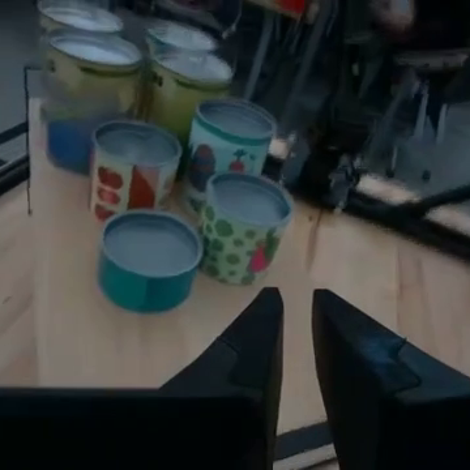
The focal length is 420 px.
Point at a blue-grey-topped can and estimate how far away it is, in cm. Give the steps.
Location: (234, 125)
Opposite edges: (188, 150), (263, 162)
Size in the image = sqrt((263 - 188)^2 + (162 - 150)^2) = 76 px
Physical size: about 5.7 cm
Depth = focal length * physical size / size in the image = 420 * 5.7 / 76 = 31.5 cm
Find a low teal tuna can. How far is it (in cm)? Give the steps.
Location: (150, 250)
Opposite edges: (143, 312), (156, 210)
Size in the image = sqrt((156 - 143)^2 + (312 - 210)^2) = 103 px
Physical size: about 6.9 cm
Depth = focal length * physical size / size in the image = 420 * 6.9 / 103 = 28.1 cm
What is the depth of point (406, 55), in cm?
39.3
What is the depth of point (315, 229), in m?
0.651
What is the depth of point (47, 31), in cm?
31.4
